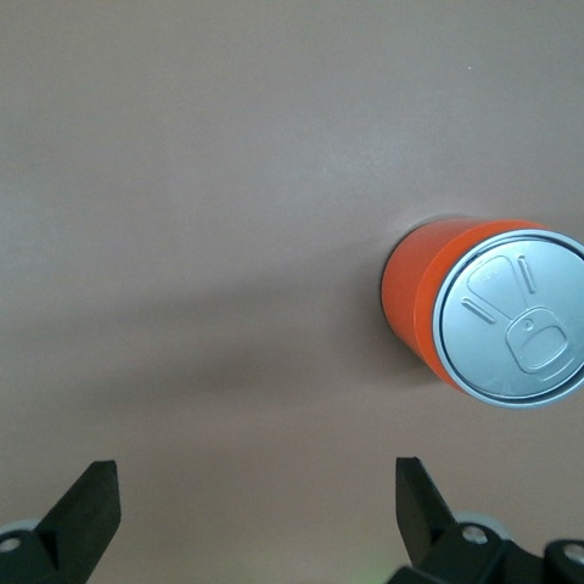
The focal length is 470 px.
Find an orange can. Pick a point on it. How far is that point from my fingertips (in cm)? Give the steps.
Where the fingertips would meet: at (257, 465), depth: about 16.4 cm
Orange can: at (503, 303), depth: about 41.8 cm
Ahead = object depth - fingertip depth = 41.8 - 16.4 = 25.4 cm
Right of the fingertips: about 20.1 cm
Down from the fingertips: about -5.1 cm
Distance = sqrt(ahead^2 + right^2 + down^2) = sqrt(25.4^2 + 20.1^2 + (-5.1)^2) = 32.8 cm
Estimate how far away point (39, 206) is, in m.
0.614
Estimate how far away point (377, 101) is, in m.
0.587
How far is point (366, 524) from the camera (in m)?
0.674
